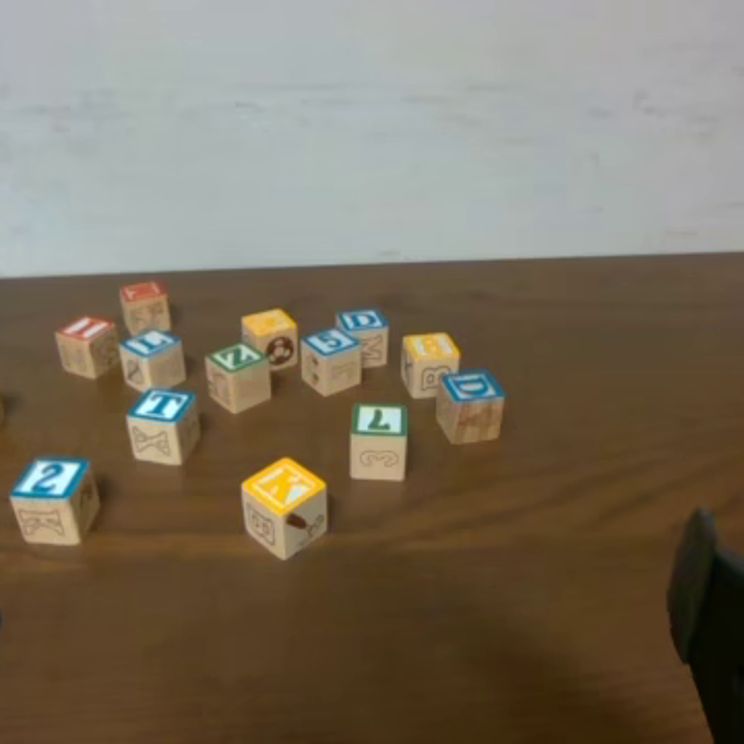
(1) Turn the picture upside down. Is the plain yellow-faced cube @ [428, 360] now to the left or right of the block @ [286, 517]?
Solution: left
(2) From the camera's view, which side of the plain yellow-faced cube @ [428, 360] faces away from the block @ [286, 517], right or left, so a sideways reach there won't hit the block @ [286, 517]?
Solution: right
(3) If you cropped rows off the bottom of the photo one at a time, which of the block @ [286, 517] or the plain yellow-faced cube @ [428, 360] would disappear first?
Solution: the block
